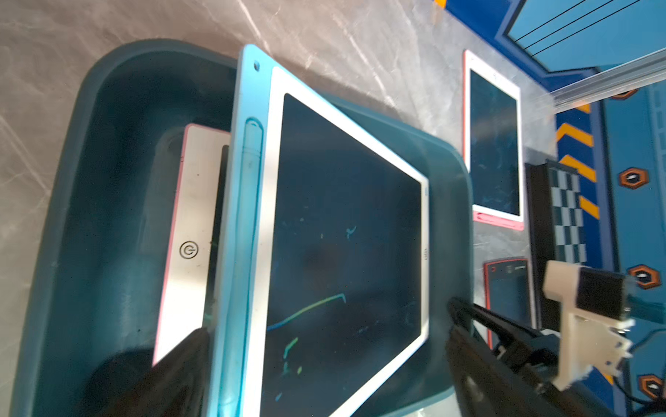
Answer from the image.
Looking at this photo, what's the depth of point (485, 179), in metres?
Estimated at 0.438m.

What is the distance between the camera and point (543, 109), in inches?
Depth: 23.4in.

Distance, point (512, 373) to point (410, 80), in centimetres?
approx 37.1cm

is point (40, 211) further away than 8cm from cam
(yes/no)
yes

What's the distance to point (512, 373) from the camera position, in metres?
It's 0.073m away.

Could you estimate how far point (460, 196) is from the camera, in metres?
Maybe 0.304m.

